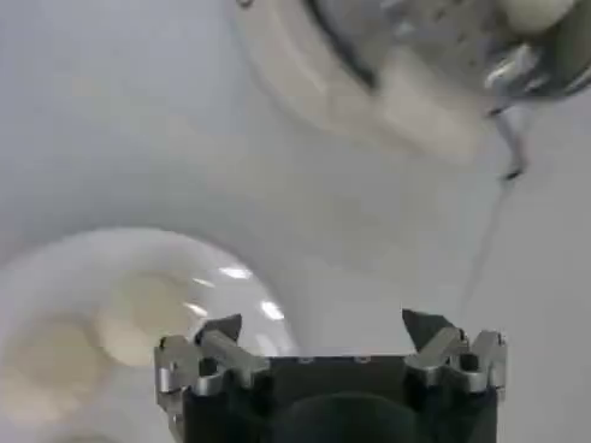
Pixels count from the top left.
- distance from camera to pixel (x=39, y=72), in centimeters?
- ~33 centimeters.
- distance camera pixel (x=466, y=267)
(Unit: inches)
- ~20 inches.
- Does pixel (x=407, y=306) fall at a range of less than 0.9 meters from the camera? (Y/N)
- Y.
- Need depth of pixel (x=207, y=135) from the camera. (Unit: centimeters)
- ~38 centimeters.
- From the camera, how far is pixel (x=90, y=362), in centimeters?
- ~34 centimeters.
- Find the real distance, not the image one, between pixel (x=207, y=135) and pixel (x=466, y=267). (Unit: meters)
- ~0.37 meters.
